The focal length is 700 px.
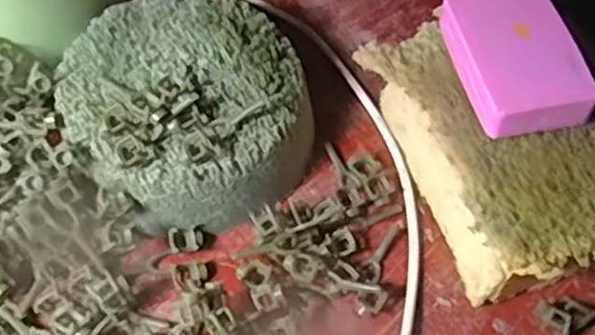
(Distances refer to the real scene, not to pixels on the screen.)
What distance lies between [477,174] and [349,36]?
0.407 ft

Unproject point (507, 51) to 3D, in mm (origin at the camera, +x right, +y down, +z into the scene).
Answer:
(84, -46, 273)

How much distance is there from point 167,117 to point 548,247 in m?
0.151

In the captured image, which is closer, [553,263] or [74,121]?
[553,263]

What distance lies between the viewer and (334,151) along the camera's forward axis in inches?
12.49

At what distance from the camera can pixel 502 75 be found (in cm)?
26.6

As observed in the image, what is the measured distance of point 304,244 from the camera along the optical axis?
0.290 meters

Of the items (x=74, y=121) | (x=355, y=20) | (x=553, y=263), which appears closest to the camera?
(x=553, y=263)

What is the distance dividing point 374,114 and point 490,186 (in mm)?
82

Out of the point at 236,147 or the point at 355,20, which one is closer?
the point at 236,147

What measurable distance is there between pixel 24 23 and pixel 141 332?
0.443 feet

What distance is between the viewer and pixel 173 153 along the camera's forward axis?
0.273m

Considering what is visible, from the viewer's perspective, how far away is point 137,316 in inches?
11.01

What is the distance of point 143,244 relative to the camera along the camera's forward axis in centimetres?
29.9

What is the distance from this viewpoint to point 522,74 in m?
0.268

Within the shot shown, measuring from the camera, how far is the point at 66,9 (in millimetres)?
297

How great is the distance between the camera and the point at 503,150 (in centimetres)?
27.2

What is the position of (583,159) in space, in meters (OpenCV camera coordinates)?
(0.113, -0.003, 0.270)

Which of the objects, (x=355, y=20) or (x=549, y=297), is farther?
(x=355, y=20)

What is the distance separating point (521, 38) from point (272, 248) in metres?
0.132

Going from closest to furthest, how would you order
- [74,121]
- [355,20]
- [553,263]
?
1. [553,263]
2. [74,121]
3. [355,20]

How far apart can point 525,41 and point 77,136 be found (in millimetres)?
183

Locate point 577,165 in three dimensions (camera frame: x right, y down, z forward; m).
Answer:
(0.110, -0.001, 0.269)
